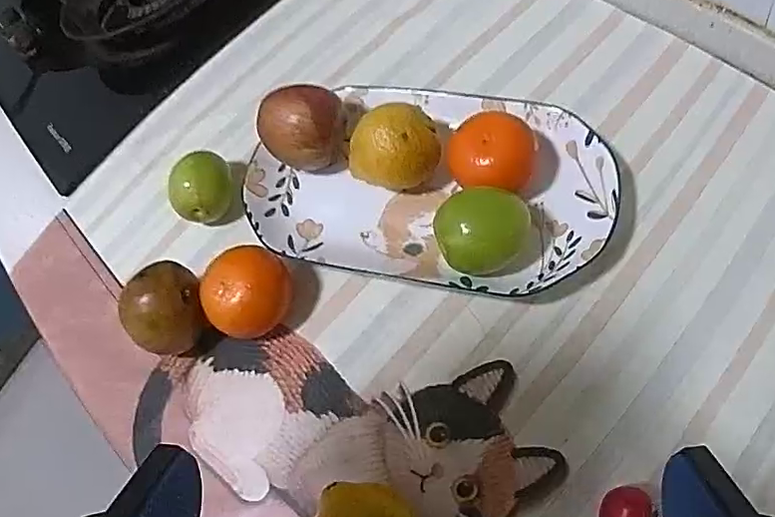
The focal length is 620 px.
To reach the plate located at (330, 219), the green fruit located at (480, 228) would have to move horizontally in the image, toward the left.
The vertical direction in the picture that takes the green fruit located at (480, 228) to the brown fruit located at (159, 308) is down.
If the plate located at (330, 219) were picked up and set down at the brown fruit located at (159, 308), it would have traveled across the image to the left.
In the photo, the green fruit located at (480, 228) appears, relative to the orange located at (246, 290), more to the right.
Vertical direction in the photo, the brown fruit located at (159, 308) to the plate located at (330, 219): up.
